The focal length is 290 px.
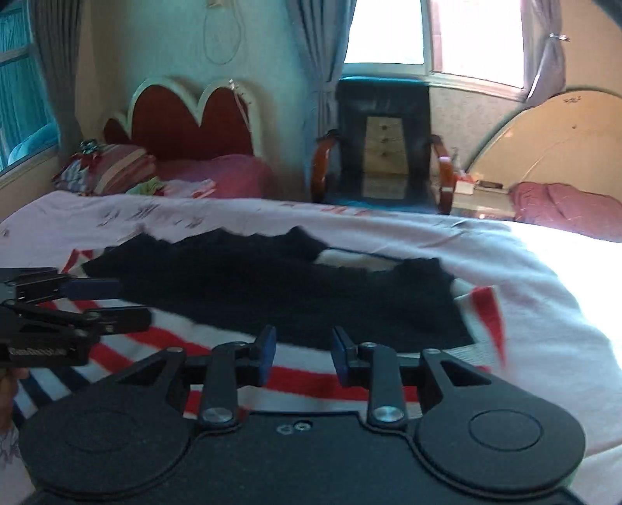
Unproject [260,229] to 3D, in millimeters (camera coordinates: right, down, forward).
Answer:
(-49, -39, 319)

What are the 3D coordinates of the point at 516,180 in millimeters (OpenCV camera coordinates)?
(1101, -437, 1159)

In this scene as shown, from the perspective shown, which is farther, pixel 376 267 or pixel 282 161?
pixel 282 161

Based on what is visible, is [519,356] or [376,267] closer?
[519,356]

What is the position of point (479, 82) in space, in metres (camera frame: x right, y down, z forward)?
(0.855, -0.890, 1.012)

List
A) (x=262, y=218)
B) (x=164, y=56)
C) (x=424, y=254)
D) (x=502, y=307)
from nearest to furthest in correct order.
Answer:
(x=502, y=307) < (x=424, y=254) < (x=262, y=218) < (x=164, y=56)

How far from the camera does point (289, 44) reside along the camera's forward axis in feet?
3.84

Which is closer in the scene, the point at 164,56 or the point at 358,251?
the point at 358,251

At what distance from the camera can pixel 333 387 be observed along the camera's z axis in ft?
0.54

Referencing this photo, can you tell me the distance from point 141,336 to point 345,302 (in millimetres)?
167

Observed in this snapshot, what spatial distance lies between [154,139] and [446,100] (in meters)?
1.77

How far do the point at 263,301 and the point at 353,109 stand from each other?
1.24 metres

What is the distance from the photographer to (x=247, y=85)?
1.35 meters

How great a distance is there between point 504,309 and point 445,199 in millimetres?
911

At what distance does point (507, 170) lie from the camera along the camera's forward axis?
3.796 feet

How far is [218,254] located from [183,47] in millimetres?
1763

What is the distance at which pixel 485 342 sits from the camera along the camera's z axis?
0.16 metres

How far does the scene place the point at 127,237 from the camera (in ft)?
1.15

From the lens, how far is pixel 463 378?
0.244 ft

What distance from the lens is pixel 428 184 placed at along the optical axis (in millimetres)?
1192

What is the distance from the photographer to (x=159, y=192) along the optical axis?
1178mm

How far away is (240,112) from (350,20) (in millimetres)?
771

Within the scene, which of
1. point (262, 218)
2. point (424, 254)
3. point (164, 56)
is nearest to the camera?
point (424, 254)
